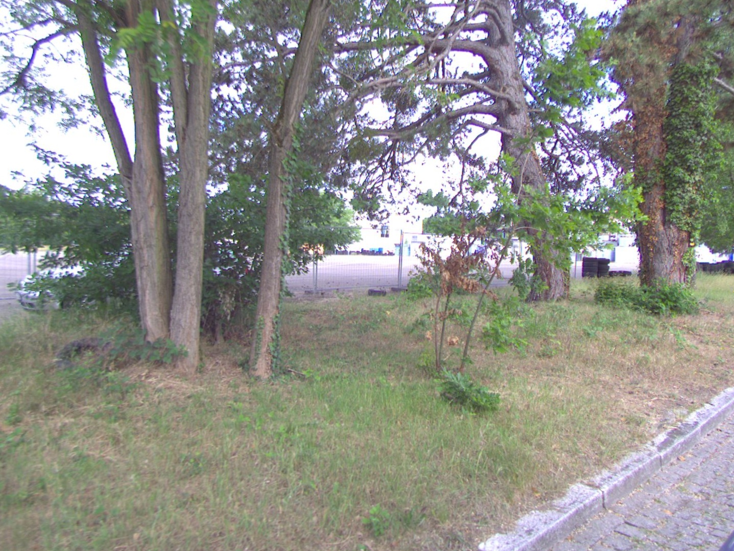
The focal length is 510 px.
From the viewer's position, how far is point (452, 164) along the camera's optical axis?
18.4 meters

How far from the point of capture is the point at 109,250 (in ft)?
19.5

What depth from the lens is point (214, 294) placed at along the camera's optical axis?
597 cm

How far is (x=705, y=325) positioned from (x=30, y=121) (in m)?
11.2

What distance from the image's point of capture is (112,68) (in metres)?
1.68

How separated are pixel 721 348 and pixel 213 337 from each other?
6.76m

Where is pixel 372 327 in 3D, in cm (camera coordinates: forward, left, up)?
(822, -9, -81)

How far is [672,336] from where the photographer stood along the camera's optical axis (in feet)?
22.9

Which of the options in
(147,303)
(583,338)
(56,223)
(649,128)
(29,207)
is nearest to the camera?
(147,303)

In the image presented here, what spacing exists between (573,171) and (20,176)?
16.1 metres

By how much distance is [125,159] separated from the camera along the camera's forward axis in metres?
5.04

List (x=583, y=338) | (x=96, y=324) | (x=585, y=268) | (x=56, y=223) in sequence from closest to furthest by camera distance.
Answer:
(x=56, y=223), (x=96, y=324), (x=583, y=338), (x=585, y=268)

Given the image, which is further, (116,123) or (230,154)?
(230,154)

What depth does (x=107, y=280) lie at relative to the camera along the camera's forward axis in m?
6.36

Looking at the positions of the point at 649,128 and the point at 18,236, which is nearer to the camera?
the point at 18,236

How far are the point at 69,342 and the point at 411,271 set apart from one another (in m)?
26.3

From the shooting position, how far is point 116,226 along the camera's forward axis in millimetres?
5288

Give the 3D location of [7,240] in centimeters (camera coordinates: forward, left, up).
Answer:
(533, 381, 35)

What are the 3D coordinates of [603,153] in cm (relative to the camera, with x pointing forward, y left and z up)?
(1563, -731, 364)

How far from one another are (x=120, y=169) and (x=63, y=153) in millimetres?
1748

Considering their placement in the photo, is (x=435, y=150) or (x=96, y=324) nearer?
(x=96, y=324)

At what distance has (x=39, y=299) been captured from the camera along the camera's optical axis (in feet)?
21.0

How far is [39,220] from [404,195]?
1278cm
